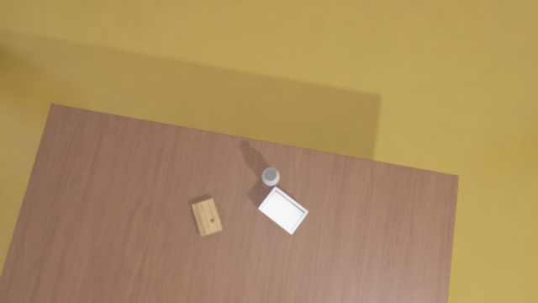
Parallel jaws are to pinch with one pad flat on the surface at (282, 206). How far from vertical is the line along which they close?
approximately 0 deg
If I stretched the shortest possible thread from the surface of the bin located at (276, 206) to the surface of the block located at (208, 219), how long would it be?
approximately 11.0 centimeters
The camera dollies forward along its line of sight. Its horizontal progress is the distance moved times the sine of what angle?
approximately 11 deg
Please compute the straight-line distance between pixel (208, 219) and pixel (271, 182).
approximately 20.8 centimeters
